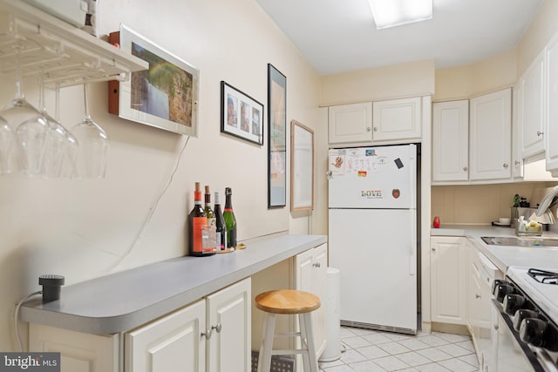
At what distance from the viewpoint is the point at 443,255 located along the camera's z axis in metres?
3.25

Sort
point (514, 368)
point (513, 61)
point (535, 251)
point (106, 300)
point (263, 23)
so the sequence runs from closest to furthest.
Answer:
point (106, 300)
point (514, 368)
point (535, 251)
point (263, 23)
point (513, 61)

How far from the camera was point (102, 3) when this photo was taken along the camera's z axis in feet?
4.22

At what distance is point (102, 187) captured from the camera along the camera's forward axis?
128 centimetres

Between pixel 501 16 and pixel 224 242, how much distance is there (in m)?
2.54

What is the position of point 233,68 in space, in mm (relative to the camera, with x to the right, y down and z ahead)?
(-273, -701, 2166)

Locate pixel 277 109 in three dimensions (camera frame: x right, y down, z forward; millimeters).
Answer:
(-10, -584, 2768)

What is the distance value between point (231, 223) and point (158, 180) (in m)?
0.57

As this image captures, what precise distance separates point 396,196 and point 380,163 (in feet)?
1.08

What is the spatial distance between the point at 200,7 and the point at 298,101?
151 centimetres

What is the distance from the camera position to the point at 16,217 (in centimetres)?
102

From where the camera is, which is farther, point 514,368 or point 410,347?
point 410,347

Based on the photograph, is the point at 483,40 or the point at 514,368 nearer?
the point at 514,368

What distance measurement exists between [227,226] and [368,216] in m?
1.73

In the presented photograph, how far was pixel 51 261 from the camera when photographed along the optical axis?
1104mm

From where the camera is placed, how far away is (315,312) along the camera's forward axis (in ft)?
7.84

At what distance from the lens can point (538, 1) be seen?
2.43m

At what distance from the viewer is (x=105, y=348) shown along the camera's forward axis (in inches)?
34.2

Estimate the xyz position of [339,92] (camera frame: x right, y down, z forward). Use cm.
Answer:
(62, -95, 371)

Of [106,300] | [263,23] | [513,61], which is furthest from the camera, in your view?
[513,61]

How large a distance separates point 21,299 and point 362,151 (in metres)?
2.87

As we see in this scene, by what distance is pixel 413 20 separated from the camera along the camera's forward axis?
8.62 feet

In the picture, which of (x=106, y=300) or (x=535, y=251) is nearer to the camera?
(x=106, y=300)
